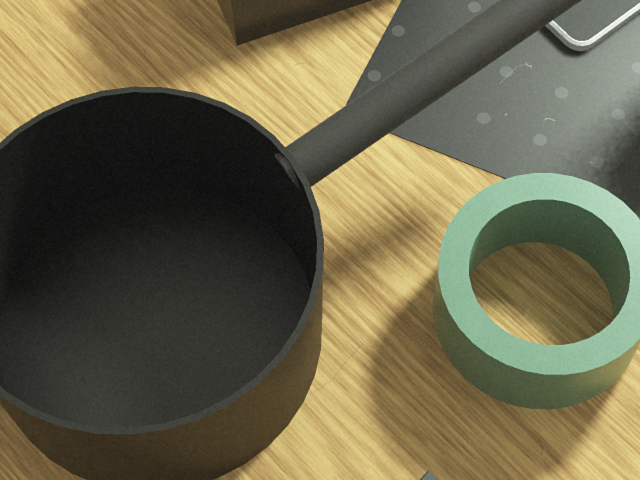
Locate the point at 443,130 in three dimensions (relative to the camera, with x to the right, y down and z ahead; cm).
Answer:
(6.6, -5.9, 75.5)

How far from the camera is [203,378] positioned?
0.693 meters

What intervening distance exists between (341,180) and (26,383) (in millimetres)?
193

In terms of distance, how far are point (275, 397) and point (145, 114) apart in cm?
15.2

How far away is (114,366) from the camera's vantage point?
2.286 ft

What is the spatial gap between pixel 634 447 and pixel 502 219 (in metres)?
0.127

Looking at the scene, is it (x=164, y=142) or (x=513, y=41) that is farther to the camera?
(x=164, y=142)

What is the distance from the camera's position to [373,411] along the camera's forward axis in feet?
2.258

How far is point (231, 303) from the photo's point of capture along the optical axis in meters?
0.710

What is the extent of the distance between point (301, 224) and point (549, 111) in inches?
6.63

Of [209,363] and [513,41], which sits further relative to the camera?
[209,363]

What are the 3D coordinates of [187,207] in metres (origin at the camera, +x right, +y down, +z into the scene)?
(-0.069, -0.017, 0.735)

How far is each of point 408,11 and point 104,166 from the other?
19.8 cm

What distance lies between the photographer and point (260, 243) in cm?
72.5

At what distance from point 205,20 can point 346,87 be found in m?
0.091

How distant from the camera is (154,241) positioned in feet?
2.383

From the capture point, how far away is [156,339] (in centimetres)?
70.3

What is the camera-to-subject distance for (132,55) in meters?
0.781

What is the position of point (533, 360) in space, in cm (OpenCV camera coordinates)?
(9.8, 5.5, 64.7)

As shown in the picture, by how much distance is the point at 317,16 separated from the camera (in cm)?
78.5

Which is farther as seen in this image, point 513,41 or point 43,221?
point 43,221
